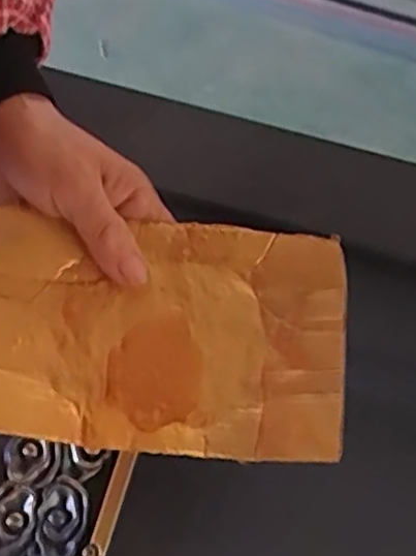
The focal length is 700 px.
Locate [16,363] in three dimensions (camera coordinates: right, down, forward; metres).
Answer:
(-0.087, 0.039, 0.309)

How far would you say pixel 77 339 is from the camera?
0.321 meters

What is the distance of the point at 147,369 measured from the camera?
317 millimetres

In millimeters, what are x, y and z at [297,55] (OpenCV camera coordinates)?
(182, -455, 1493)

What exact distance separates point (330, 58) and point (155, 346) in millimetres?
1303

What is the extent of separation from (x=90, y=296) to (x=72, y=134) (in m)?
0.076

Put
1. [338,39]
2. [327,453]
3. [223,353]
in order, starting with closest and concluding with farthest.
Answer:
[327,453]
[223,353]
[338,39]

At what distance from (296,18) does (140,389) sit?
1301 millimetres

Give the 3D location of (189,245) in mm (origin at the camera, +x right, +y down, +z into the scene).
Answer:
(-9, -16, 341)

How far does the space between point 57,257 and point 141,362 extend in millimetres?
66

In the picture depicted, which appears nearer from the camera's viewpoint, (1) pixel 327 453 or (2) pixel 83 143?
(1) pixel 327 453

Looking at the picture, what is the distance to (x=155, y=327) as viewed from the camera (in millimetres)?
327

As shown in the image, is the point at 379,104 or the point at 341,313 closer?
the point at 341,313

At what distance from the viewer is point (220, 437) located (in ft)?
1.001

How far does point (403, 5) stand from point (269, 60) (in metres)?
0.275

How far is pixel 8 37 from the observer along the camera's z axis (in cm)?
33.8

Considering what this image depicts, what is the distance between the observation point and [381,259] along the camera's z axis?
451 mm

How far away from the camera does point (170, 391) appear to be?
1.030 ft

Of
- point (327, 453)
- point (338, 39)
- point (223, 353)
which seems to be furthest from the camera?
point (338, 39)

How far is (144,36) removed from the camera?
151.9cm

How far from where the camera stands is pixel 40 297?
32.5cm

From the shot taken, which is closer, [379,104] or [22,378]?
[22,378]
